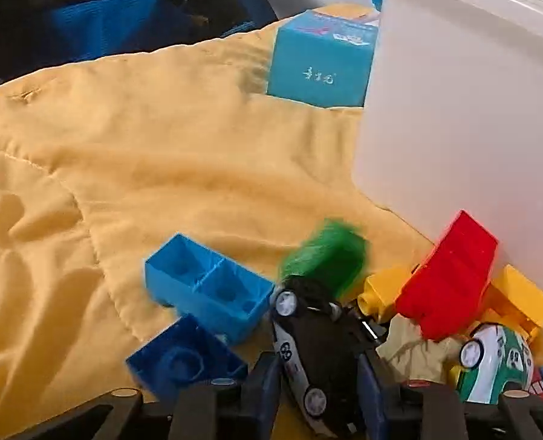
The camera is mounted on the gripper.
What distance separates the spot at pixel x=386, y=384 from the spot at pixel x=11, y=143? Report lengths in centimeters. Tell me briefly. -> Estimated: 27.2 cm.
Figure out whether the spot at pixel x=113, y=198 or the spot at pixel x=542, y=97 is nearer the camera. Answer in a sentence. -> It's the spot at pixel x=542, y=97.
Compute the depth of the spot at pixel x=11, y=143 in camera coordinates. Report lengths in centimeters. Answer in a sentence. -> I'd estimate 26.2 cm.
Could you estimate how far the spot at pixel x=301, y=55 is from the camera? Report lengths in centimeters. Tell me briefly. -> Somewhere near 34.2 cm.
